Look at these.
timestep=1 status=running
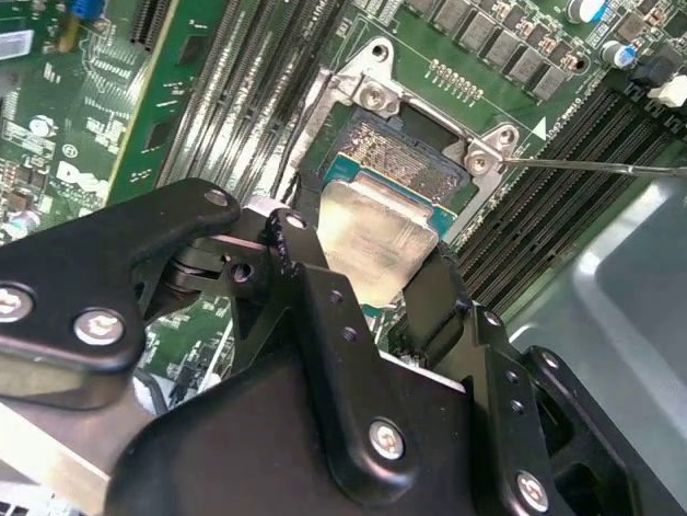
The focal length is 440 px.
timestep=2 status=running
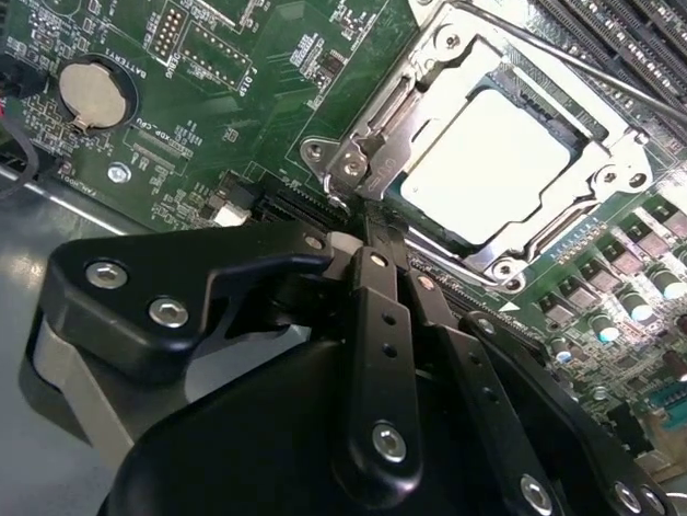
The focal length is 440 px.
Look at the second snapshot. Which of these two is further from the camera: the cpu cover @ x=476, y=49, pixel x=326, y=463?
The cpu cover @ x=476, y=49
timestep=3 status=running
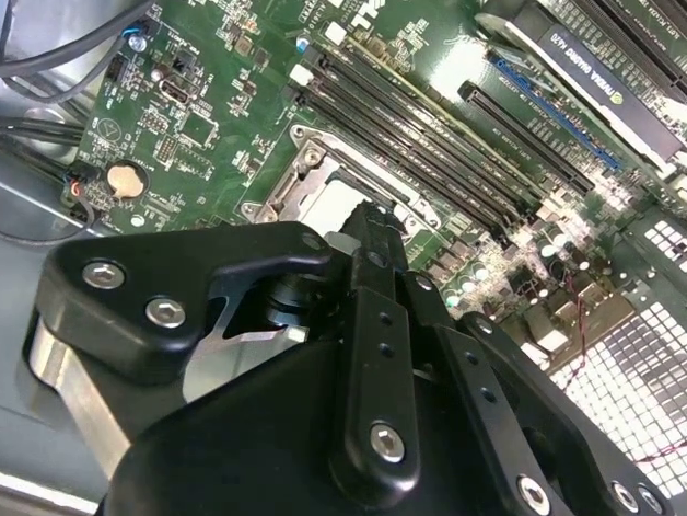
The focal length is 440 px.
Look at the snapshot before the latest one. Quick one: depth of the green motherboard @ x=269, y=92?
Roughly 134 mm
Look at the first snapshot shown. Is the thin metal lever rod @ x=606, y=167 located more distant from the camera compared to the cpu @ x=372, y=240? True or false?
False
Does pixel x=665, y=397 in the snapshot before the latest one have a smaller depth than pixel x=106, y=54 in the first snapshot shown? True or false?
False
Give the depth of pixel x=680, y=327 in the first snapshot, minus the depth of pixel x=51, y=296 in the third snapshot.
76 mm
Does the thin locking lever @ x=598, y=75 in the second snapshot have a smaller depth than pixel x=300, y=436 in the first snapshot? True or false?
False
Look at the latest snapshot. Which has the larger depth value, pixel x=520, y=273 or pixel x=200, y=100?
Pixel x=520, y=273
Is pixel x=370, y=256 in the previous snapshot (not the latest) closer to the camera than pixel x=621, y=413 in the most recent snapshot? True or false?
True
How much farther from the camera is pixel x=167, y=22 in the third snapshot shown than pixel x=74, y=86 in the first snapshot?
53 mm
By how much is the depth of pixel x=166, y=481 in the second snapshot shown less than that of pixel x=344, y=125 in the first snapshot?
105 mm
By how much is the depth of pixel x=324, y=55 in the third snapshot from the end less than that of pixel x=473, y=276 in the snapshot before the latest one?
23 mm
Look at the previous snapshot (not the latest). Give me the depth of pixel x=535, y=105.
Roughly 130 mm
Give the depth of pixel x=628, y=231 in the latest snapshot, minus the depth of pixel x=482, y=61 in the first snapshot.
109 mm
